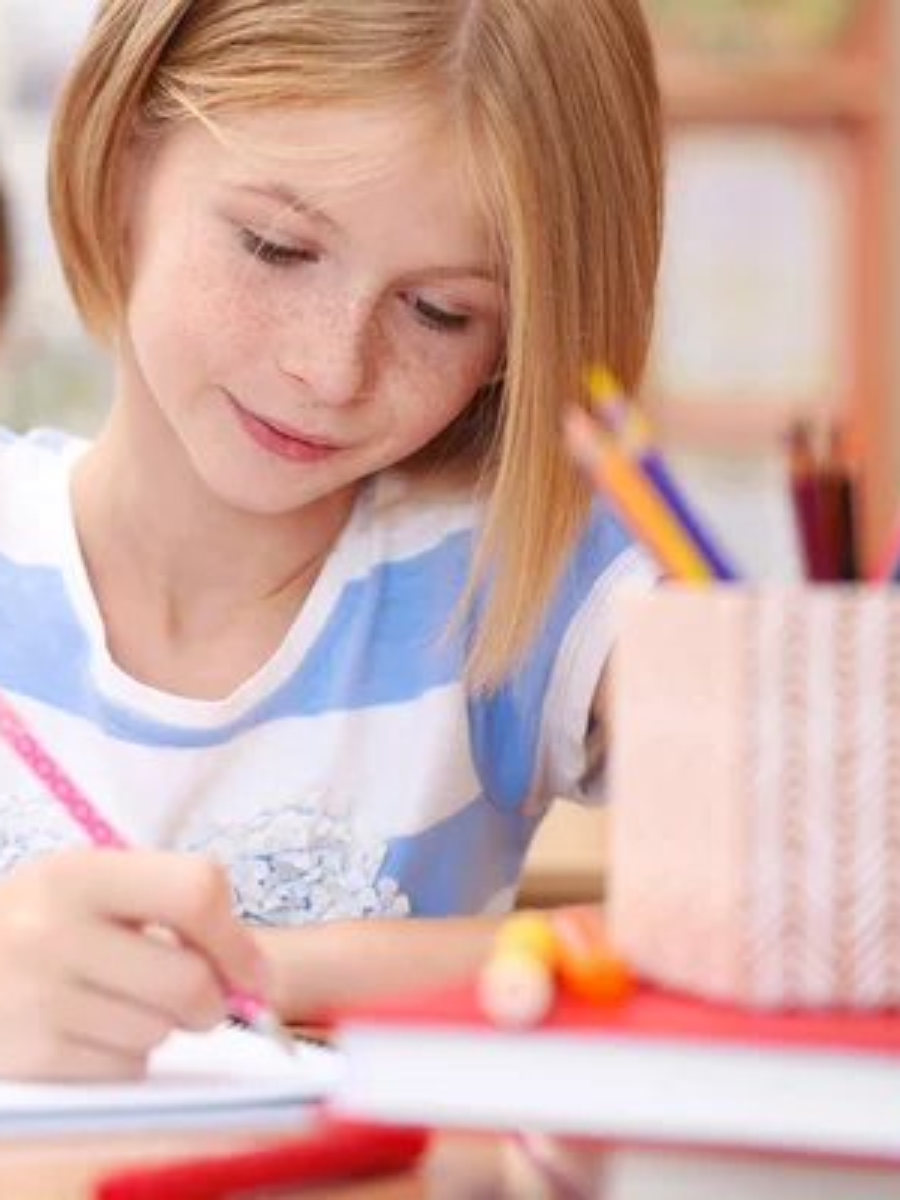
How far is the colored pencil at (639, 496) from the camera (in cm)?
117.4
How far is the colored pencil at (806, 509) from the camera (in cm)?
118.7
